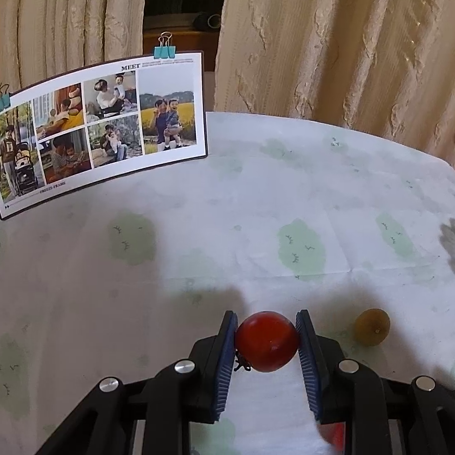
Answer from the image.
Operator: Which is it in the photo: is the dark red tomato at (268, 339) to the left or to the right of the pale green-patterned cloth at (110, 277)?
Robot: right
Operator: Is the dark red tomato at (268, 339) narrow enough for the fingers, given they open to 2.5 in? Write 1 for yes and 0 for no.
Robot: 1
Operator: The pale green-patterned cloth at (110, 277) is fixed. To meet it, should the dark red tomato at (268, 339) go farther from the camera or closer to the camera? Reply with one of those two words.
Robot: farther
